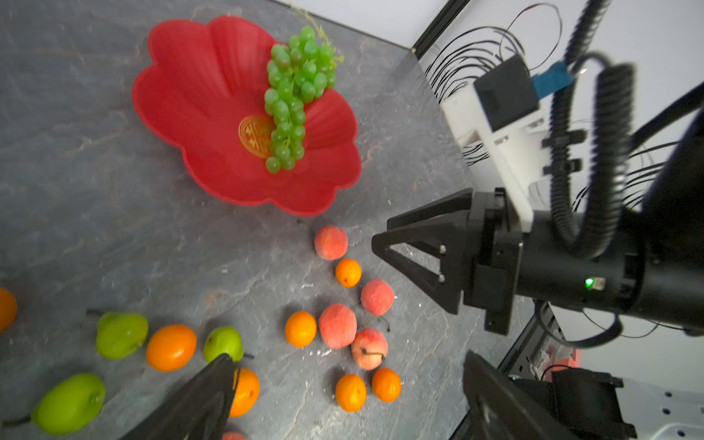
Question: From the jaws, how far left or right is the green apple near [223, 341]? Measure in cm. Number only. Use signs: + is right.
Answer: -10.7

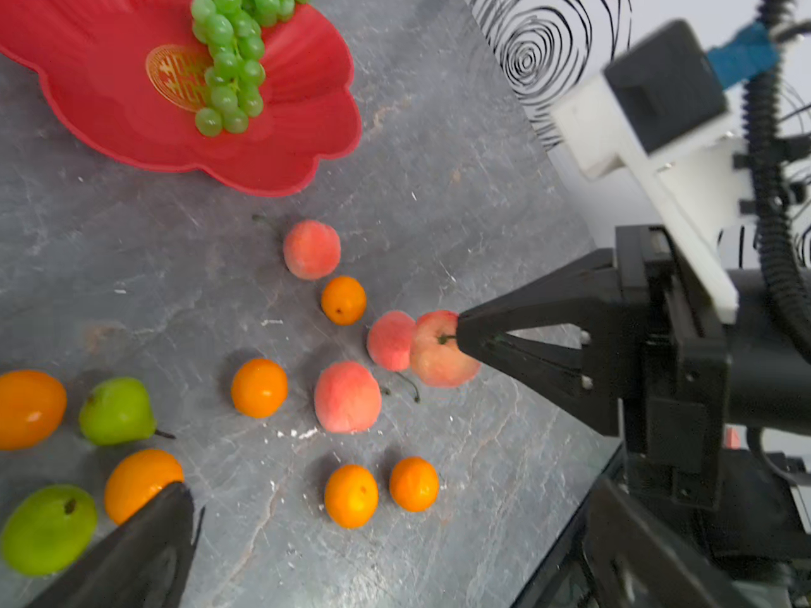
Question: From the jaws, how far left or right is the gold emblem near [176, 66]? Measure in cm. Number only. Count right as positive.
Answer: -16.7

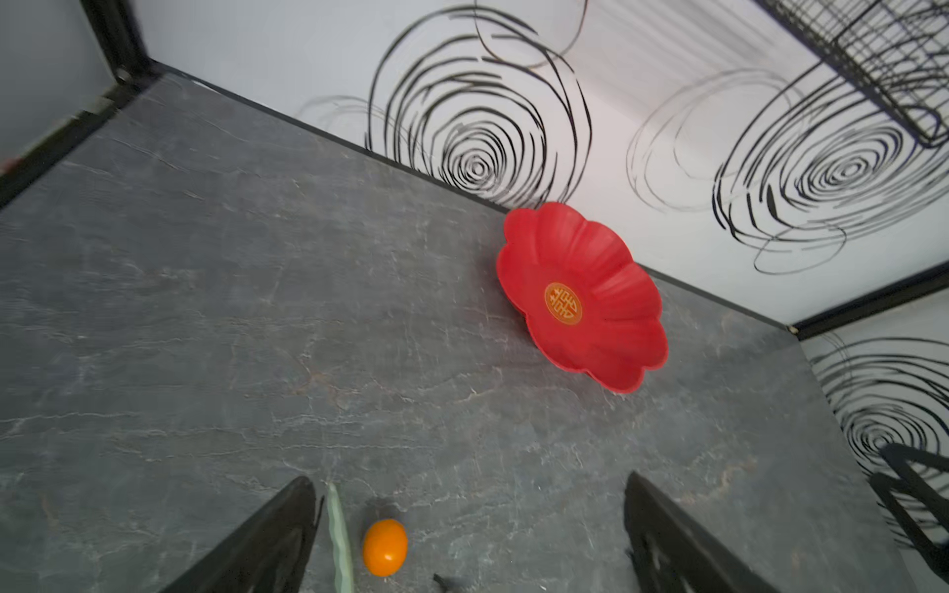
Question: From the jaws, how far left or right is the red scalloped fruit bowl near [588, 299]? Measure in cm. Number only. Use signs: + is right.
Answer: 17.1

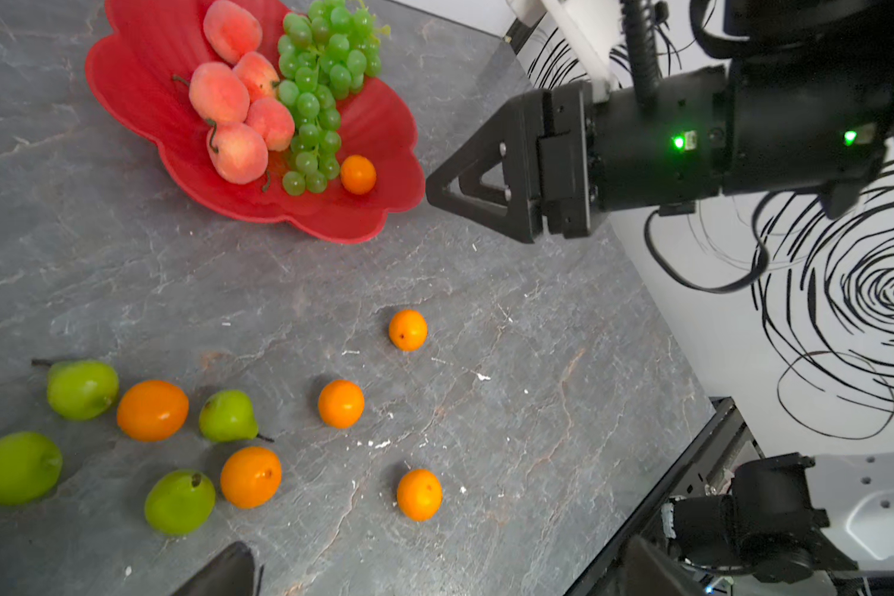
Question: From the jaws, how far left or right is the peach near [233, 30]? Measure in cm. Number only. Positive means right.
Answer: -17.1

